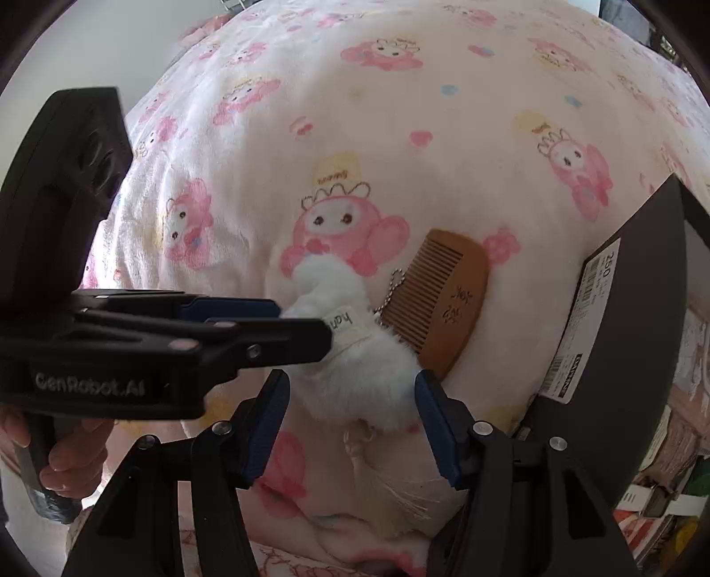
From the viewpoint of this photo, point column 295, row 106 is 20 cm away.
The 3D distance between point column 287, row 456 and point column 516, row 335 comes to 15 cm.
In this photo, of point column 223, row 90 and point column 295, row 504, the more distant one is point column 223, row 90.
In camera coordinates, point column 404, row 90 has a depth of 18 cm.
The depth at point column 522, row 120 is 15 cm.
The camera is separated from point column 516, row 335 by 13 cm.
